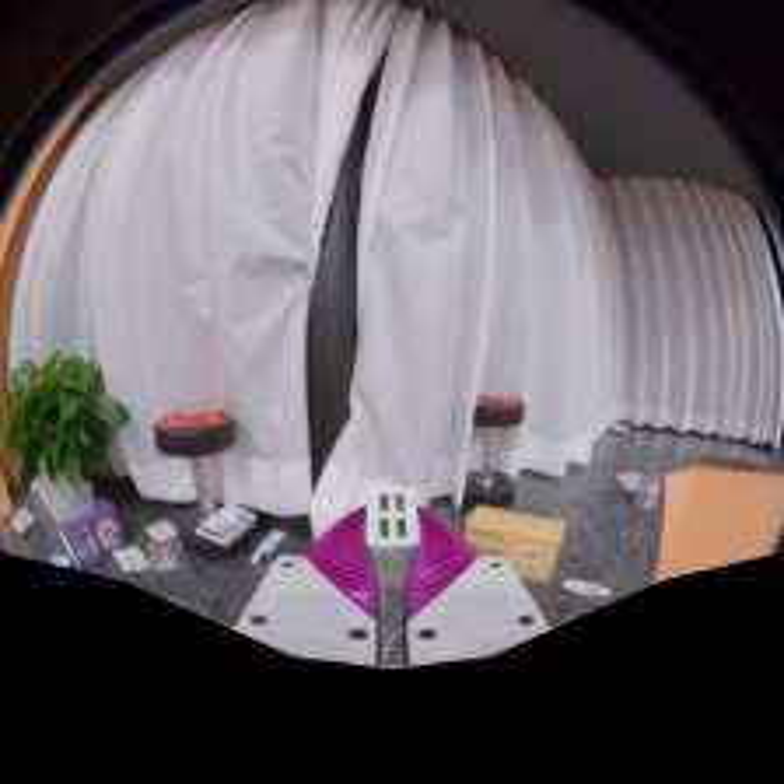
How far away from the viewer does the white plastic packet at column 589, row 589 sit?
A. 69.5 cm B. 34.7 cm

B

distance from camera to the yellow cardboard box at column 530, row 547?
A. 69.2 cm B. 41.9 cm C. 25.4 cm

B

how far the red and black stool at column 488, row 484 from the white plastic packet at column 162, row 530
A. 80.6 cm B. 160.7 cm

A

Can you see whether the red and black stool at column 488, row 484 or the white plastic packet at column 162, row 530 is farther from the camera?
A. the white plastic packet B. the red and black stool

B

